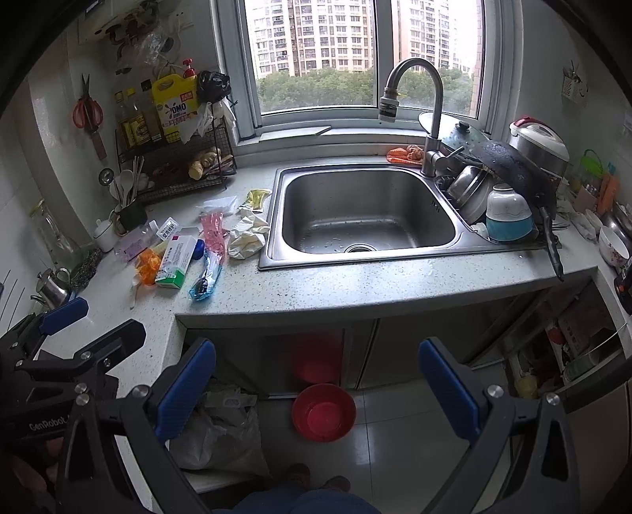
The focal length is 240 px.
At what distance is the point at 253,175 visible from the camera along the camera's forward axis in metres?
0.697

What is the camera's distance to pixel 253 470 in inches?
25.41

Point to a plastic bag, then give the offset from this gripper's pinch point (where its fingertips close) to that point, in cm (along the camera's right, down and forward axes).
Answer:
(221, 430), offset (-29.4, 45.4, 44.2)

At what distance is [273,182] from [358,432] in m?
1.011

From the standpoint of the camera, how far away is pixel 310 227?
2.594 ft

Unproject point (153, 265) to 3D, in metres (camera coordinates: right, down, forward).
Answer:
(-0.327, -0.006, 0.401)

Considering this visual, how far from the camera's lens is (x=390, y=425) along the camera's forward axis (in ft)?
2.814

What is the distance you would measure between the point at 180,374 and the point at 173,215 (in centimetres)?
66.0

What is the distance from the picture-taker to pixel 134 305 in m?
0.391

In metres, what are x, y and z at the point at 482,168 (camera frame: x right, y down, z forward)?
(0.465, -0.284, 0.527)

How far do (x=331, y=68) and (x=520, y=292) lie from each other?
34.29 inches

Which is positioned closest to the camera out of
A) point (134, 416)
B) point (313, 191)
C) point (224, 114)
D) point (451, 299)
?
point (134, 416)

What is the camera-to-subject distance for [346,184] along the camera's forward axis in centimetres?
71.4

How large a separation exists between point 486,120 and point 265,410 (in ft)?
5.349

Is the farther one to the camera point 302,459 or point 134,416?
point 302,459

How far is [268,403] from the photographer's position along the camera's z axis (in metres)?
0.957

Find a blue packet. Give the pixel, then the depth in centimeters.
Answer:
[205, 276], 40.1 centimeters

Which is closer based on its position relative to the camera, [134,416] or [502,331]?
[134,416]

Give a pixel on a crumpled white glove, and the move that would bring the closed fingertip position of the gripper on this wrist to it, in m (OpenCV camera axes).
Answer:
(247, 237), offset (-0.134, -0.097, 0.312)

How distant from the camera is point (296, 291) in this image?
15.41 inches
